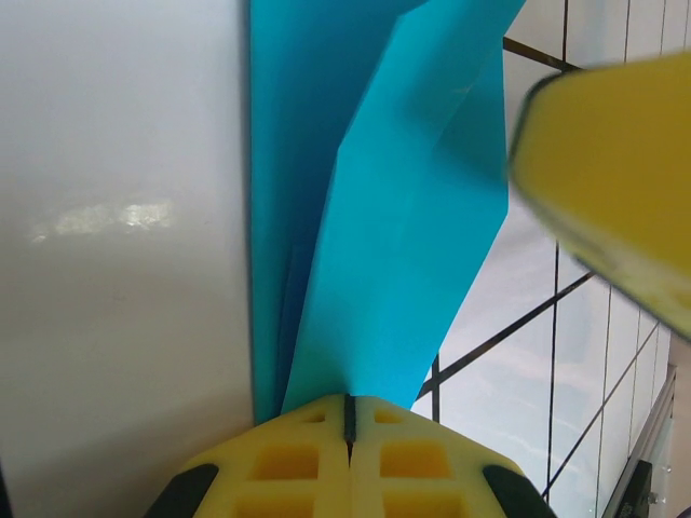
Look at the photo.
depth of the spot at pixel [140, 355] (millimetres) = 65
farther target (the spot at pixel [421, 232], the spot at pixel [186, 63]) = spot at pixel [421, 232]
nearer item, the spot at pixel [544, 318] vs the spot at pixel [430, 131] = spot at pixel [430, 131]
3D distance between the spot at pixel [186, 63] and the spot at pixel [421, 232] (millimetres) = 68
